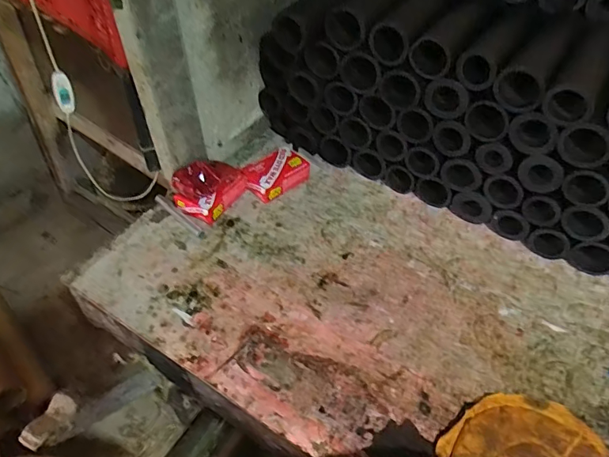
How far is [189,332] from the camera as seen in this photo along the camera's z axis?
55.7 centimetres

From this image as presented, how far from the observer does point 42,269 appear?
4.328 ft

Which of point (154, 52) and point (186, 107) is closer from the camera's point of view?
point (154, 52)

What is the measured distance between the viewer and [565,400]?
504mm

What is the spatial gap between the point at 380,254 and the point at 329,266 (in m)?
0.07

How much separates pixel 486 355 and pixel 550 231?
0.638 ft

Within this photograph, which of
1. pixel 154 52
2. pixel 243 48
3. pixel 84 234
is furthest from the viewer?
pixel 84 234

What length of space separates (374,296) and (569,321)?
0.23 meters

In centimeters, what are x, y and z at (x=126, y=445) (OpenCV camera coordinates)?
(-35.9, 43.7, 96.3)

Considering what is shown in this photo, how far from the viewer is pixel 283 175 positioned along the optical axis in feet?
2.34

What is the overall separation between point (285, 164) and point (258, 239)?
135mm

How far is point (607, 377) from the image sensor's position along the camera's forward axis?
523mm

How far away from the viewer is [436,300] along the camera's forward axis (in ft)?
1.94

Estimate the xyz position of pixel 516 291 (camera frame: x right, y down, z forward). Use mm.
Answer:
(266, 79, 602)

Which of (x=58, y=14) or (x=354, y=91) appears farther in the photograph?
(x=58, y=14)

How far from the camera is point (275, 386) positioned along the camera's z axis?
1.674 ft

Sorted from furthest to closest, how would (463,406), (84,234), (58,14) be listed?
(84,234) > (58,14) > (463,406)

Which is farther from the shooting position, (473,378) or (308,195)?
(308,195)

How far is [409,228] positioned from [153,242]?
35.8cm

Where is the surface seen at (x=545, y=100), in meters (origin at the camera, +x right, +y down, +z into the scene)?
(0.258, -0.138, 0.513)

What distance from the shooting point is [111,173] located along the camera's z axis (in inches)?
54.86

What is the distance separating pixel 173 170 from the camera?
674mm

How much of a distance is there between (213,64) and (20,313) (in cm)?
88.2
